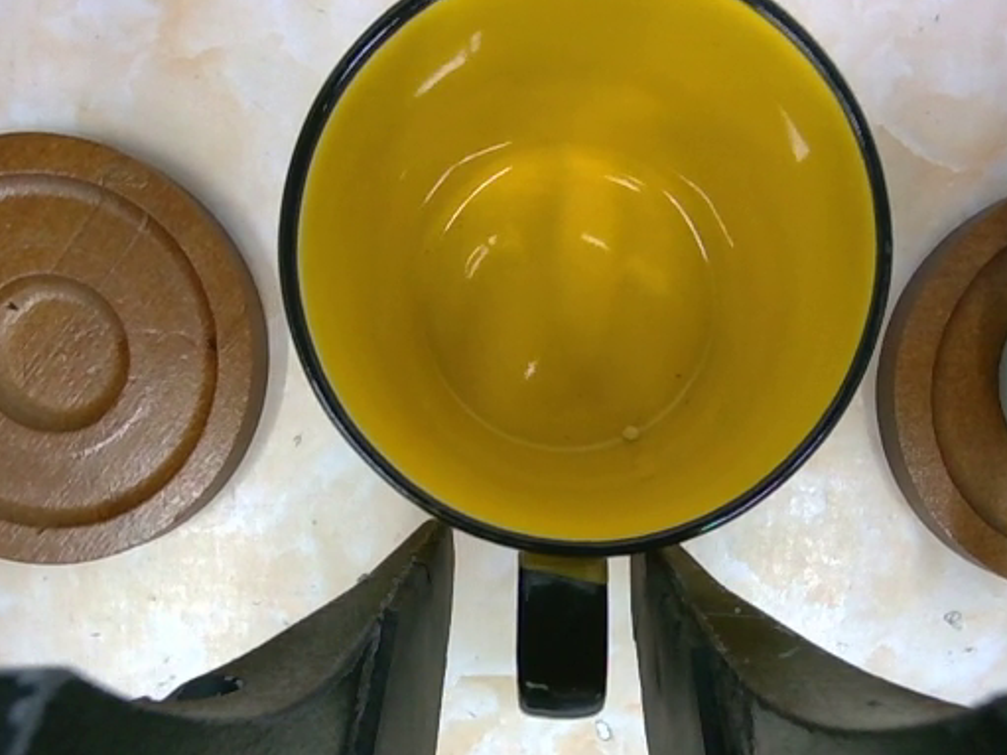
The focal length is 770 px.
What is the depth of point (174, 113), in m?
0.199
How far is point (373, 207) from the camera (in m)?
0.138
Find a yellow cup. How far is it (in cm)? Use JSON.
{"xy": [588, 231], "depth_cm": 17.7}
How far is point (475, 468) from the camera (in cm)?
14.8
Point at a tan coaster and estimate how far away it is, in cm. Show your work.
Position in the image: (83, 324)
Opposite edges: (82, 140), (82, 558)
Span in the image = 558 - 140 = 418 px
Physical span ~ 10.5 cm
Distance from the camera = focal length * physical span / span in the image = 770 * 10.5 / 418 = 19.3 cm
